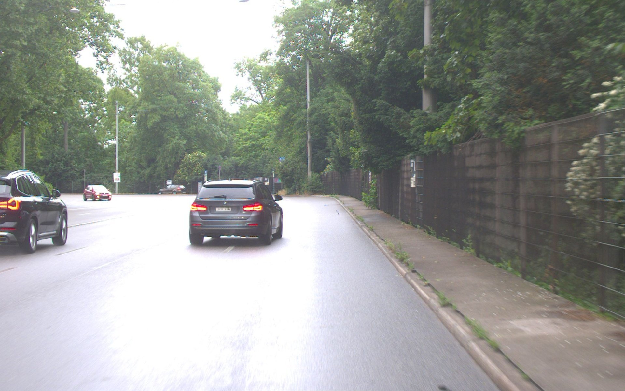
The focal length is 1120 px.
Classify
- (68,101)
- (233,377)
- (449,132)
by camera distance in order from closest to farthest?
(233,377) < (449,132) < (68,101)

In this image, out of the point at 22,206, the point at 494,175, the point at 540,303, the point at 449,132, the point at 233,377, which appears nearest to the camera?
the point at 233,377

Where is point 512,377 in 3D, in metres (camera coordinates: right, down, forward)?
(1.45, 1.33, 8.01)

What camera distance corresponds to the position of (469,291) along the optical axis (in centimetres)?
1338

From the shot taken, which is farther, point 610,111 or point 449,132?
point 449,132

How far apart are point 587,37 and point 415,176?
57.5 feet

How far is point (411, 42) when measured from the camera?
32889mm

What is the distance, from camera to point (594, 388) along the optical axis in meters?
7.30

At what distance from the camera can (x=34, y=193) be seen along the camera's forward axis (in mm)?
22210

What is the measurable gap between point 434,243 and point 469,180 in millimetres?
2290

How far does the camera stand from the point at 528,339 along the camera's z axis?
30.7ft

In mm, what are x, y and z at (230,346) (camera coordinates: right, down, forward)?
(-720, 1389, 10060)

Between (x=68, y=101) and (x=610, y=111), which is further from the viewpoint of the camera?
(x=68, y=101)

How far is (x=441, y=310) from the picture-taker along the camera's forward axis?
1228 cm

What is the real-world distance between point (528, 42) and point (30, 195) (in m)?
9.97

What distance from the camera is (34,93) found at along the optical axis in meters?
75.1

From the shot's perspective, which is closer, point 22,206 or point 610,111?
point 610,111

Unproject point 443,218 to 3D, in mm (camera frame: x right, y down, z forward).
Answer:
(2929, 583, 24553)

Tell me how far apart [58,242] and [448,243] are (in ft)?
27.5

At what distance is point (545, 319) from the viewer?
1058 centimetres

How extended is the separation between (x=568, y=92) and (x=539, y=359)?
772 cm

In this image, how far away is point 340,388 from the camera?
8.03 meters

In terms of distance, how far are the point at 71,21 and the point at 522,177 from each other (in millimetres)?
58136
